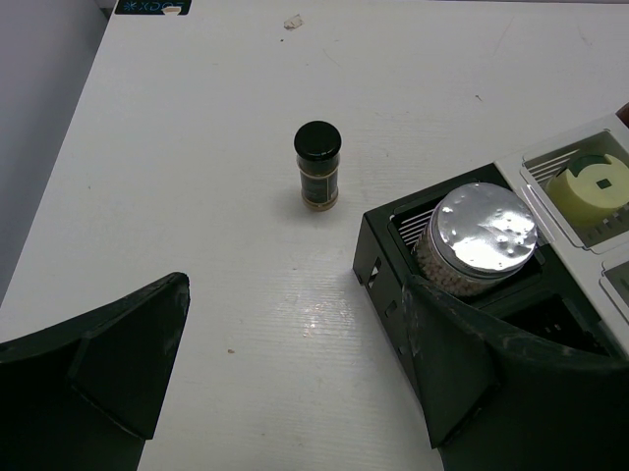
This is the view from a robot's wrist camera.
| distance from camera to the rack at pixel x=378, y=250 | 27 cm |
| depth reading for pixel x=301, y=343 | 37 cm |
| sensor-to-pixel x=121, y=174 distance | 45 cm |
| Distance (the rack at pixel x=378, y=250, pixel x=34, y=265) | 37 cm |
